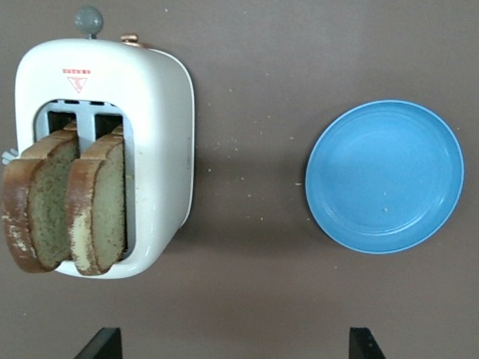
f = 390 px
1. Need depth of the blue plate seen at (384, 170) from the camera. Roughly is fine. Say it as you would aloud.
fifty centimetres
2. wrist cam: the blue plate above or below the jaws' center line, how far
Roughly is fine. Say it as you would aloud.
six centimetres up
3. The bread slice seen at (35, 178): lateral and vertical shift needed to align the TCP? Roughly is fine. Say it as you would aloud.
sixteen centimetres to the left, then six centimetres up
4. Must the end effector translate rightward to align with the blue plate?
yep
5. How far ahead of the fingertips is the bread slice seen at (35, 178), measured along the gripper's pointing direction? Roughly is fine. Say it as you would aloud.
thirteen centimetres
